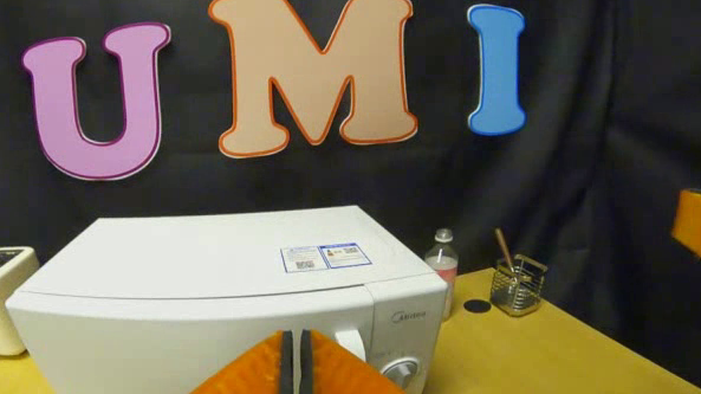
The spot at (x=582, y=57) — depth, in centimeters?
roughly 76.0 cm

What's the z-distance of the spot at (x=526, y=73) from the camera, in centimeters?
roughly 75.7 cm

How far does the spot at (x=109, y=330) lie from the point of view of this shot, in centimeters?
roughly 25.1 cm

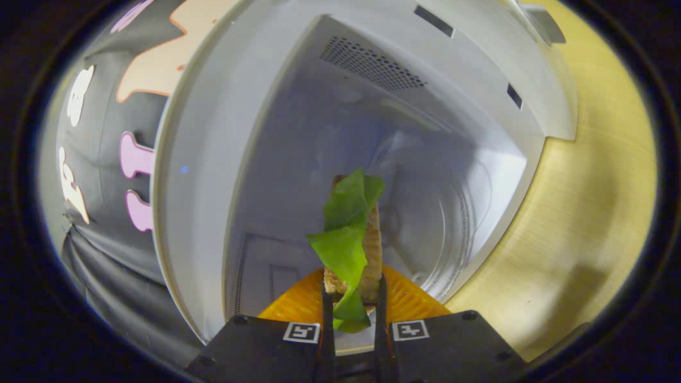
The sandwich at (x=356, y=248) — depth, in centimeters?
roughly 10.6 cm

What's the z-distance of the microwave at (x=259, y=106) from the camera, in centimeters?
roughly 5.6 cm

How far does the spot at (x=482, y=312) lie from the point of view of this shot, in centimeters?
roughly 14.5 cm

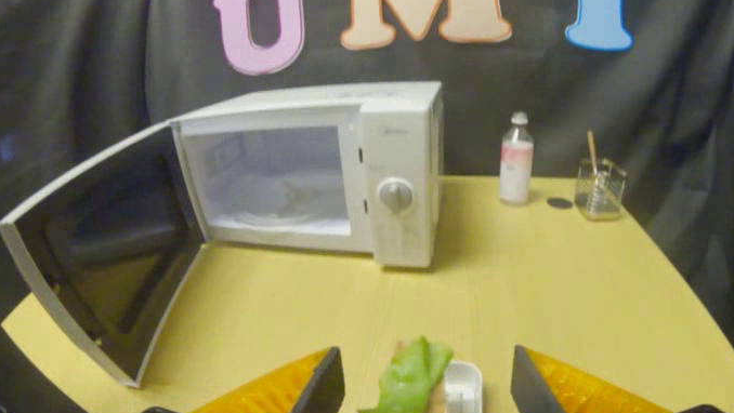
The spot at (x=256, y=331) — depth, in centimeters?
roughly 40.8 cm

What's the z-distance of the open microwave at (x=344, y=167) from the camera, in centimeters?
roughly 47.0 cm

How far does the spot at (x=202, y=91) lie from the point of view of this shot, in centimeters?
roughly 83.3 cm

